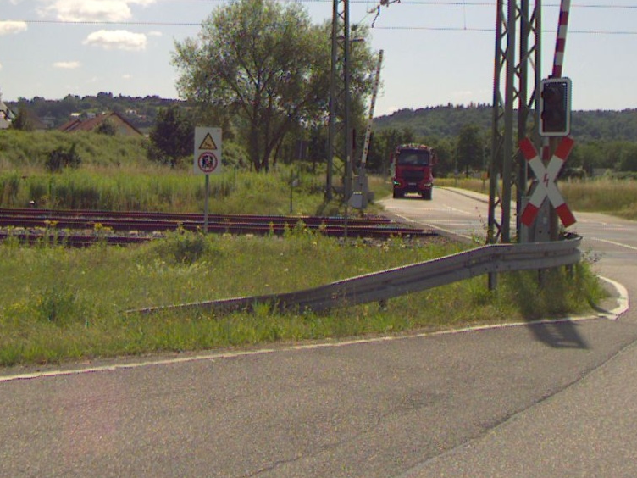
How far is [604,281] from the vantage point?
42.0ft

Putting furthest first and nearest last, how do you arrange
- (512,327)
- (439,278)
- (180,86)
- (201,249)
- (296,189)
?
(180,86) → (296,189) → (201,249) → (439,278) → (512,327)

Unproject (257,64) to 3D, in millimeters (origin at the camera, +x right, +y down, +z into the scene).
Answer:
(-4083, -11217, 55625)

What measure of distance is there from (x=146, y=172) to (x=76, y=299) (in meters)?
24.6

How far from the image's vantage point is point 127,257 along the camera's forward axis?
12995 millimetres

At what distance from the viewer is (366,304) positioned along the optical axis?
8959 millimetres

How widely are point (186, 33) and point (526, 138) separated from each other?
142ft

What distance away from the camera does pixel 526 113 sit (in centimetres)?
1421

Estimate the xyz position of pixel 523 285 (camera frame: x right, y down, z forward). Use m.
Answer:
(2.37, 0.50, 10.66)

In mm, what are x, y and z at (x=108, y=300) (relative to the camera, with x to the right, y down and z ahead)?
(-2114, 610, 8269)

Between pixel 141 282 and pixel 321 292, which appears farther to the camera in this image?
pixel 141 282

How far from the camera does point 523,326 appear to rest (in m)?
8.61

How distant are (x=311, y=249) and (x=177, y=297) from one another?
203 inches

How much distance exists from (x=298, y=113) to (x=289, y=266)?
140 feet

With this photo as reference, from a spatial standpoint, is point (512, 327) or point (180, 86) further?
point (180, 86)

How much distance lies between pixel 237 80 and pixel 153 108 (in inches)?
866

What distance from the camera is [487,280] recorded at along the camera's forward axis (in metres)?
9.82

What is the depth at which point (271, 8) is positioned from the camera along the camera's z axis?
53.0m

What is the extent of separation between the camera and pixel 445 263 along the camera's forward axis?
32.7 feet

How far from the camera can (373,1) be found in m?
25.1

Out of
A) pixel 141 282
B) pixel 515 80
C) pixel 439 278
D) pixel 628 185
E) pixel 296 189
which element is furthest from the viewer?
pixel 628 185

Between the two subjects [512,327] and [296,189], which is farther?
[296,189]

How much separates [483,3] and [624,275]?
4.47m
